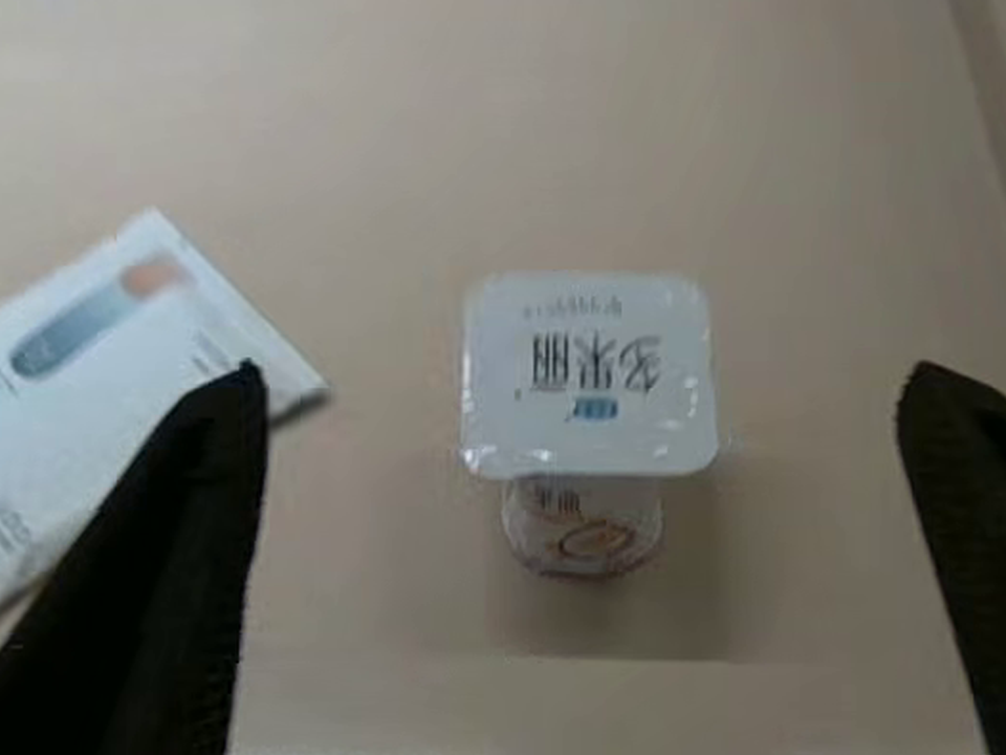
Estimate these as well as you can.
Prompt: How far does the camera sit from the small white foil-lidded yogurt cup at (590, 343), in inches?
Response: It's roughly 12.5 in from the lens.

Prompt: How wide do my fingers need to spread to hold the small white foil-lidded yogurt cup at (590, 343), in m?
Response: 0.063 m, roughly.

